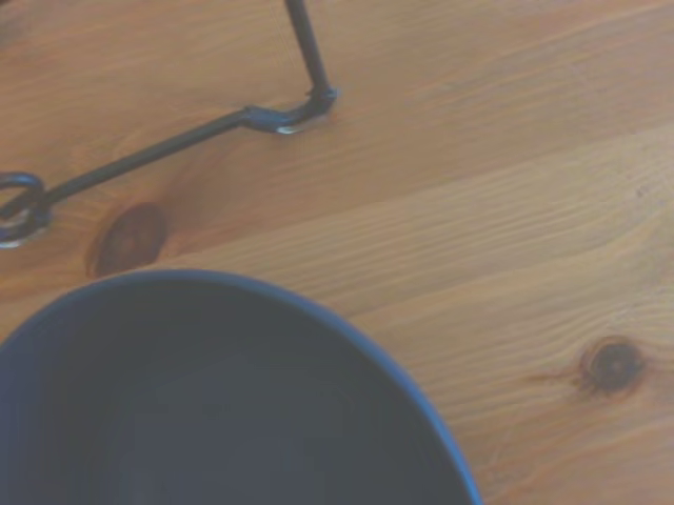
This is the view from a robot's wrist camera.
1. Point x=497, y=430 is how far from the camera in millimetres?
Estimated at 191mm.
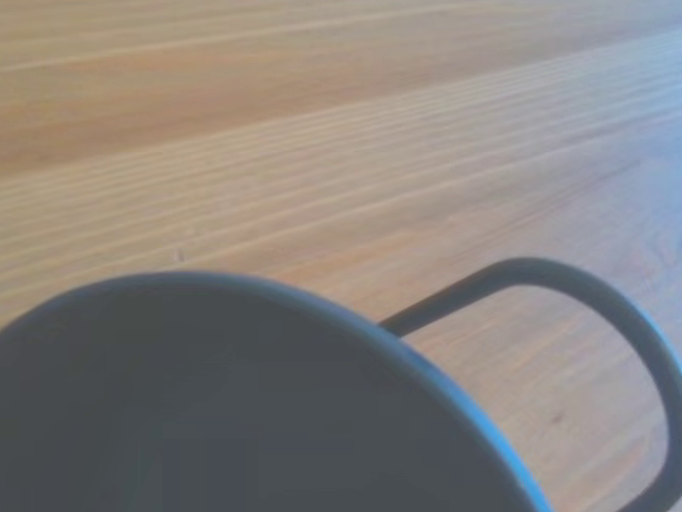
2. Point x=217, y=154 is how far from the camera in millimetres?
Estimated at 294mm.
